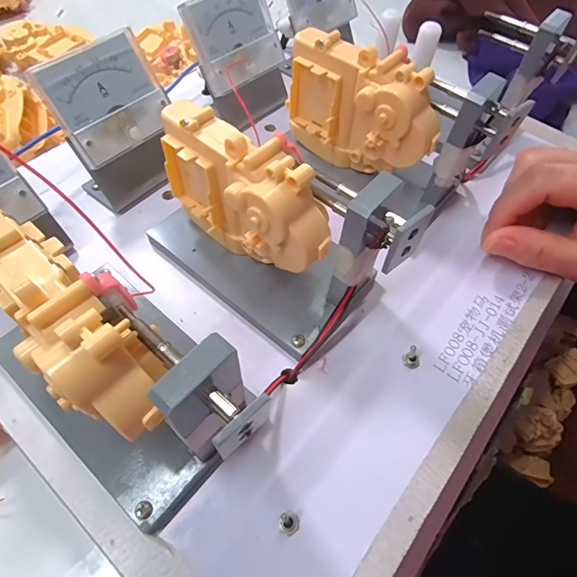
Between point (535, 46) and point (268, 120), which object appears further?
point (268, 120)

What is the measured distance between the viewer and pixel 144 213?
0.263m

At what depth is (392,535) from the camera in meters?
0.171

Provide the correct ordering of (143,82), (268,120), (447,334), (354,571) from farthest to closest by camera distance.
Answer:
(268,120) > (143,82) > (447,334) > (354,571)

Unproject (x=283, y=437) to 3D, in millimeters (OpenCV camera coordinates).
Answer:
(-3, 70, 191)

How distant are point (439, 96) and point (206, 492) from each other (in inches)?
9.12

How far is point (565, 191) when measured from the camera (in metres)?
0.216

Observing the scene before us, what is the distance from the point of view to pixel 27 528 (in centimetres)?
22.7

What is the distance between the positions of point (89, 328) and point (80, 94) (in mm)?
164

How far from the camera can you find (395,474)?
0.185m

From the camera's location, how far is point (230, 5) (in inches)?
10.75

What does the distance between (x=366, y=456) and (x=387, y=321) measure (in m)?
0.073

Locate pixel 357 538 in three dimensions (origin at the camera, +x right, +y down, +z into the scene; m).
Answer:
(0.029, 0.104, 0.170)

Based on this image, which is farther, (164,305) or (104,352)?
(164,305)

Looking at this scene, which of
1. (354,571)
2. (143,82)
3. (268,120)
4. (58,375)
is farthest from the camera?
(268,120)

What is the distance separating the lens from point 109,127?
0.785ft

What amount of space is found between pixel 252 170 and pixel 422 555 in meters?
0.231

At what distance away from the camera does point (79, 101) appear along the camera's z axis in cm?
22.7

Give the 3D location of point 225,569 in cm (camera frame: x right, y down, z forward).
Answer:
(-2.5, 11.2, 16.3)

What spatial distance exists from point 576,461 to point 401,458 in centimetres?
84.0

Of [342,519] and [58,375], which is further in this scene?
[342,519]

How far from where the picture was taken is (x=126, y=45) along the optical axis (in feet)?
0.777

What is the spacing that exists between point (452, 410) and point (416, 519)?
0.175 ft
